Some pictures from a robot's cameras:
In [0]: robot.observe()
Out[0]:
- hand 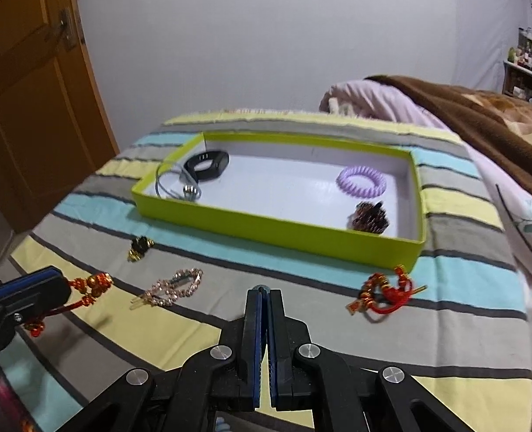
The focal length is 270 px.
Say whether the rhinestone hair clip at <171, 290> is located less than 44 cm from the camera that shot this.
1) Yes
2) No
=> 1) Yes
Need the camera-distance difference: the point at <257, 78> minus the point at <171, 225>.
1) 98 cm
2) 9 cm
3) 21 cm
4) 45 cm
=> 1) 98 cm
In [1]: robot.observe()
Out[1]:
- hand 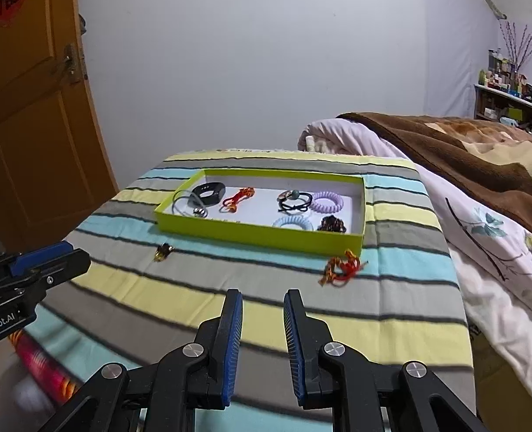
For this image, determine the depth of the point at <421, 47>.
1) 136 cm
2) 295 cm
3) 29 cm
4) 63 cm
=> 1) 136 cm
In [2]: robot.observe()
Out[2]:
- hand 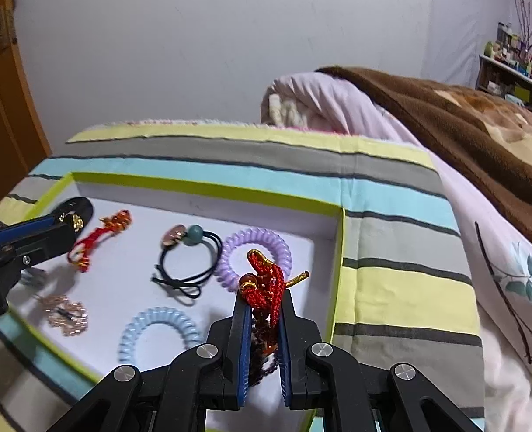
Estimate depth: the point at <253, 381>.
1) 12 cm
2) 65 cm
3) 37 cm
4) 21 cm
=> 1) 12 cm
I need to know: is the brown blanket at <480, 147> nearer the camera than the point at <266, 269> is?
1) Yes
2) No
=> 2) No
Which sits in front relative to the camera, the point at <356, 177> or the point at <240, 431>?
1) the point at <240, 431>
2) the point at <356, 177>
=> 1) the point at <240, 431>
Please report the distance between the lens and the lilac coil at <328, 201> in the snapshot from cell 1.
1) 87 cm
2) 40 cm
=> 2) 40 cm
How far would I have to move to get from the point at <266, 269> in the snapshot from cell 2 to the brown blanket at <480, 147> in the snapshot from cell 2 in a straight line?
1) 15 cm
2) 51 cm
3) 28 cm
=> 2) 51 cm
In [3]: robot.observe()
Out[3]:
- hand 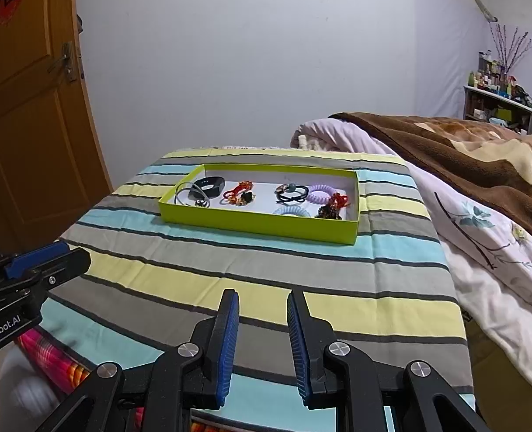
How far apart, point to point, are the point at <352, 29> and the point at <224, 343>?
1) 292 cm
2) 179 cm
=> 2) 179 cm
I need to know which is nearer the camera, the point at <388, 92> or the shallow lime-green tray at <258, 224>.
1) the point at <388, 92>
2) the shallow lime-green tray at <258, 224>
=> 2) the shallow lime-green tray at <258, 224>
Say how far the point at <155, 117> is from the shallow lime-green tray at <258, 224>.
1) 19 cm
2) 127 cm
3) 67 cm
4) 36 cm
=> 2) 127 cm
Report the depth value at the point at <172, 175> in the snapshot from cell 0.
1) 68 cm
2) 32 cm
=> 2) 32 cm
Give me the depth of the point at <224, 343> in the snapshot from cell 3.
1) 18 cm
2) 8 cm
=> 2) 8 cm
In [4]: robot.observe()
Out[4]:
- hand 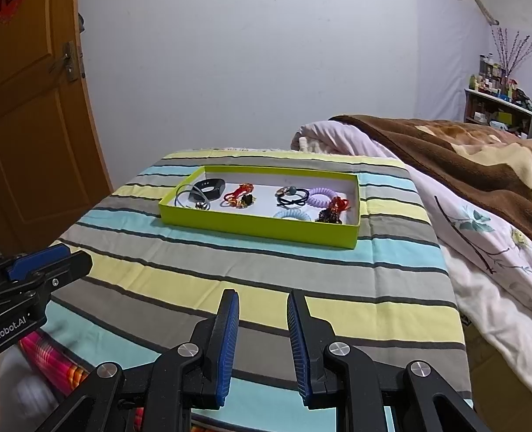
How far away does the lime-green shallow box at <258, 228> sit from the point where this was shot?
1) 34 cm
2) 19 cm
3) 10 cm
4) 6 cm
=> 1) 34 cm
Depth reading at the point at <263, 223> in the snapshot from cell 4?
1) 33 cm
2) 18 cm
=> 1) 33 cm
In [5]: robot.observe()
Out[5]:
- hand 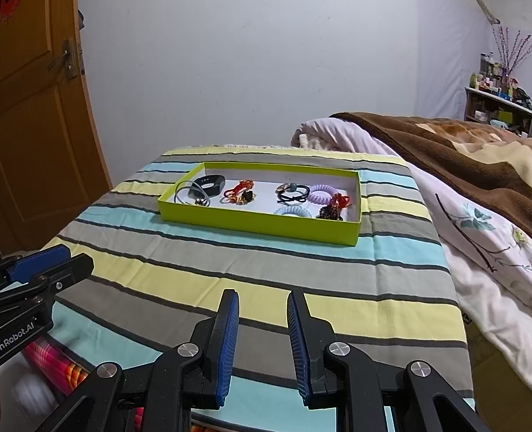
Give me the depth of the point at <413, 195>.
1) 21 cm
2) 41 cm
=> 2) 41 cm
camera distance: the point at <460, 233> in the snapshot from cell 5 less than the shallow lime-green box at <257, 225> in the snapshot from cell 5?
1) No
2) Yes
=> 1) No
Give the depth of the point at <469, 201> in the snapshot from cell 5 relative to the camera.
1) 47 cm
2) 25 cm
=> 1) 47 cm
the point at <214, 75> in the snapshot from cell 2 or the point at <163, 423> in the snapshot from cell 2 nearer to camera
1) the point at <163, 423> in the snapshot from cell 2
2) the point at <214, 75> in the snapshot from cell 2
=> 1) the point at <163, 423> in the snapshot from cell 2
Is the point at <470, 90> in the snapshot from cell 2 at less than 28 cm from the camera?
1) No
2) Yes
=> 1) No
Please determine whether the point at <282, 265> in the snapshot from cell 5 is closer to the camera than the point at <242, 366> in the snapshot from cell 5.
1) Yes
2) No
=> 2) No
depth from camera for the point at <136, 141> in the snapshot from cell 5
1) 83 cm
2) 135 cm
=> 2) 135 cm
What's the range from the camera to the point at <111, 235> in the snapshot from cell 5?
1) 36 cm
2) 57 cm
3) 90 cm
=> 1) 36 cm
